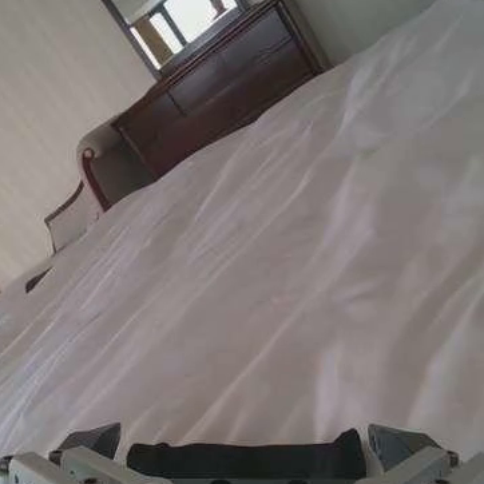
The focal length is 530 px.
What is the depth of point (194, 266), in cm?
63.9
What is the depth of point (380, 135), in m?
0.591
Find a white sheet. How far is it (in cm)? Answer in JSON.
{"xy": [419, 249], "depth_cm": 36.8}
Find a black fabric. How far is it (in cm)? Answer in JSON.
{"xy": [338, 460], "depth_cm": 25.9}
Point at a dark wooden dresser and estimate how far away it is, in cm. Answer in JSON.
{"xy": [258, 59], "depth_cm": 268.5}
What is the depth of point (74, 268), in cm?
120.6
